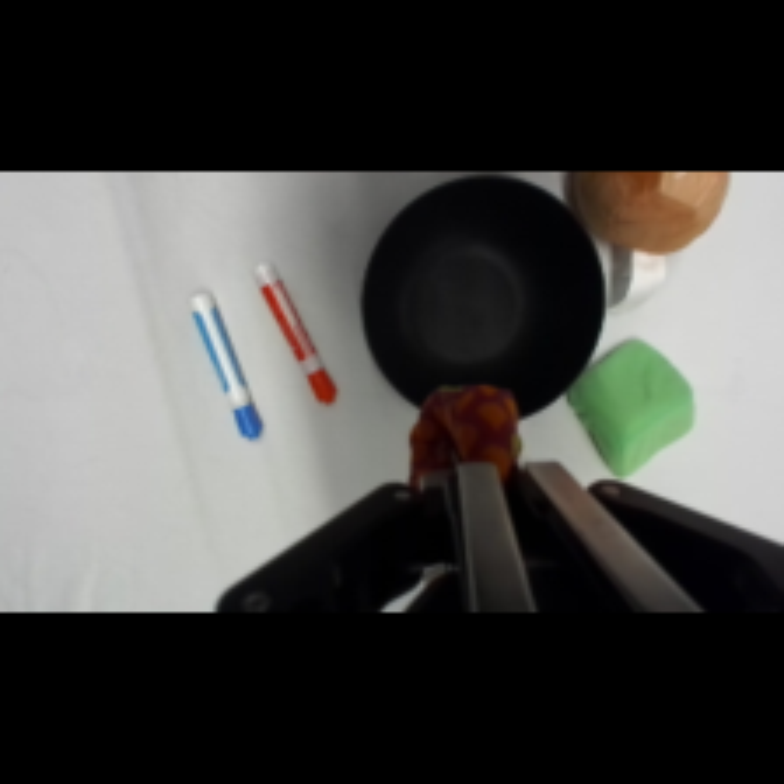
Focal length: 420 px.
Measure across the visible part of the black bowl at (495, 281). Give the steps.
Physical span ≈ 17.6 cm
Edges: (365, 297), (603, 297)
Span in the image = 603 − 365 = 238 px
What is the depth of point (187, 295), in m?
0.350
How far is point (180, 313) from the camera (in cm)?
35.2
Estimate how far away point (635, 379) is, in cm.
35.3
